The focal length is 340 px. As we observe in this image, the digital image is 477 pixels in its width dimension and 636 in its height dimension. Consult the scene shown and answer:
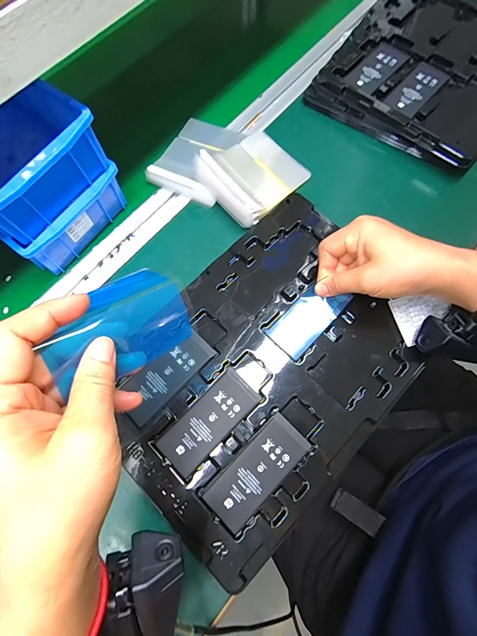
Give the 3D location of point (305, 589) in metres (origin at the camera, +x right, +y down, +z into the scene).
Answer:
(0.079, 0.317, 0.398)

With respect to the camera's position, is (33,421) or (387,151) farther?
(387,151)

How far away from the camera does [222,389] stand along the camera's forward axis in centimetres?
32.6

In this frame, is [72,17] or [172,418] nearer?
[72,17]

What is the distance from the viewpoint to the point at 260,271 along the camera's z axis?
0.374 meters

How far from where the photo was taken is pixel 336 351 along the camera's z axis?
0.344 m

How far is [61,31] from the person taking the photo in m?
0.234

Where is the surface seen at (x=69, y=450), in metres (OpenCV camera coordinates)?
(-0.072, 0.057, 0.146)

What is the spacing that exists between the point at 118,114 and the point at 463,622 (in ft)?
3.564

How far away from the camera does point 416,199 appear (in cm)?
42.2

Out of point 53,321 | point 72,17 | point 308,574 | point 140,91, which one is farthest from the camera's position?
point 140,91

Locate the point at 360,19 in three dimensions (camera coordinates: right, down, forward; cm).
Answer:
(17.6, -43.0, 48.9)

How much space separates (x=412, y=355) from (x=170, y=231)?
0.951 ft

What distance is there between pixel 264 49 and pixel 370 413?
933 mm

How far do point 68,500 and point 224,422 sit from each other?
0.187 metres

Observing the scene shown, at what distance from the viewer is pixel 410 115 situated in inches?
16.25

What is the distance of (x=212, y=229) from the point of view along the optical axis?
39.8 cm

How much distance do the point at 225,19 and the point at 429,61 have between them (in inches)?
22.87

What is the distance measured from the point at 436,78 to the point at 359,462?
0.516m

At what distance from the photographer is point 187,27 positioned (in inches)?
32.01

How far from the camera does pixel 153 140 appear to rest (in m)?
0.974

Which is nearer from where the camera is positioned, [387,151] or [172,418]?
[172,418]

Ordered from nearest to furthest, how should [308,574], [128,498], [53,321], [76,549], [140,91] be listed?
[76,549] < [53,321] < [128,498] < [308,574] < [140,91]
